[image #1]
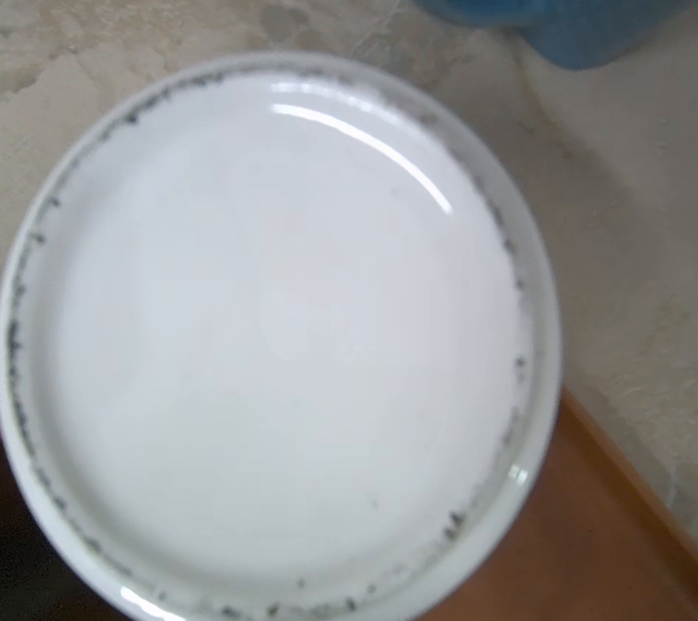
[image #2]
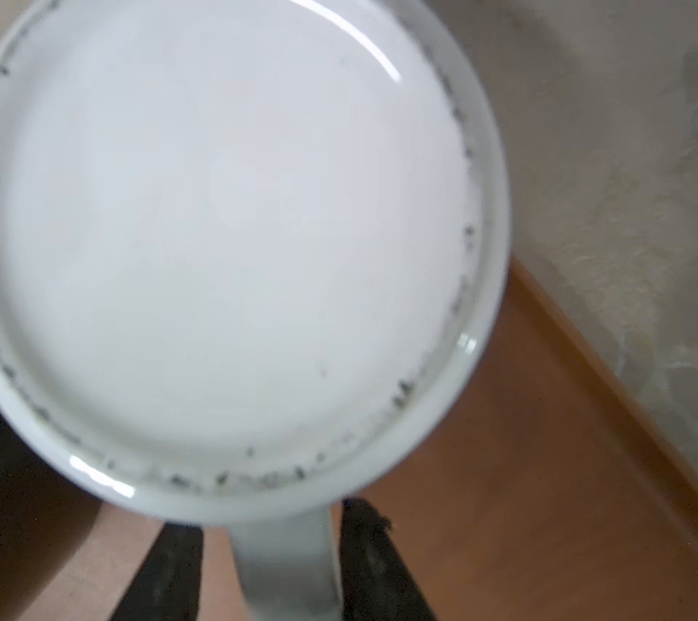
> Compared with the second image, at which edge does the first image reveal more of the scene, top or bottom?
Top
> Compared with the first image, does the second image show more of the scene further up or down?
Down
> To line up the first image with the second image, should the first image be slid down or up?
Up
